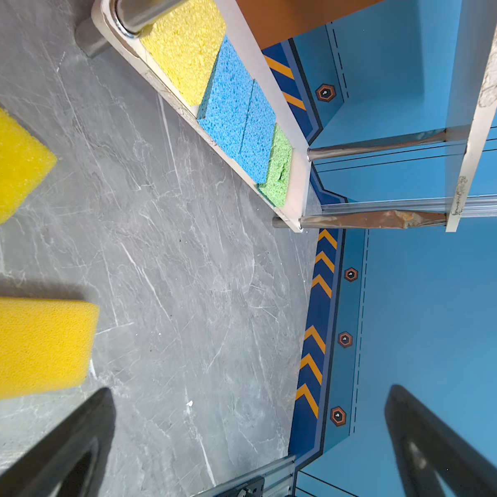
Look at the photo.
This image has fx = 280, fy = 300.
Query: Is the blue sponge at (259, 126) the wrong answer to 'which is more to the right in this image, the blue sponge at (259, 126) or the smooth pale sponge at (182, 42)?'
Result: No
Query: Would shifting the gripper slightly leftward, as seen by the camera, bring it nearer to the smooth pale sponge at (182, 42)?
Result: Yes
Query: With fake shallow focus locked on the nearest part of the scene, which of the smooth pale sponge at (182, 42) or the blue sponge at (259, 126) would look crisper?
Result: The smooth pale sponge
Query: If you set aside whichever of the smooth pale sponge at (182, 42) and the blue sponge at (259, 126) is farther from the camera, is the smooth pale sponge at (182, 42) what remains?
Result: Yes
